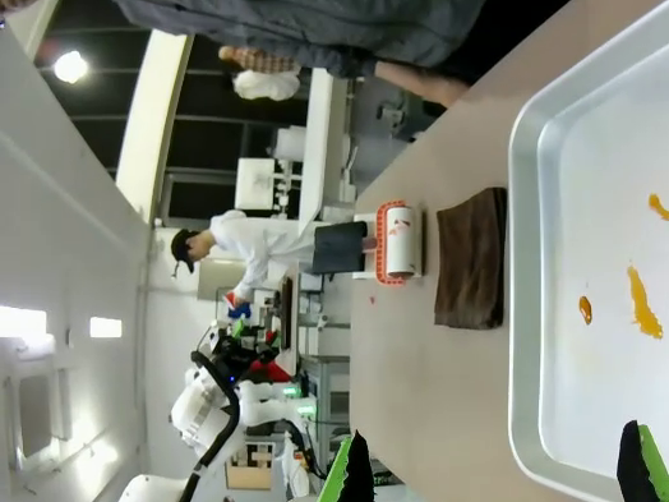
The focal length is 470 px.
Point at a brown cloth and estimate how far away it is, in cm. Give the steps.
Position in the image: (469, 302)
Edge pixels: (470, 328), (472, 198)
Size in pixels = sqrt((472 - 470)^2 + (328 - 198)^2) = 130 px
Actual size ≈ 15.8 cm
Distance from the camera = focal length * actual size / size in pixels = 470 * 15.8 / 130 = 57.1 cm
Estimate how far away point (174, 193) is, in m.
5.19
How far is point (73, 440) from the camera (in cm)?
297.4
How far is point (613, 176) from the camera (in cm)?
33.9
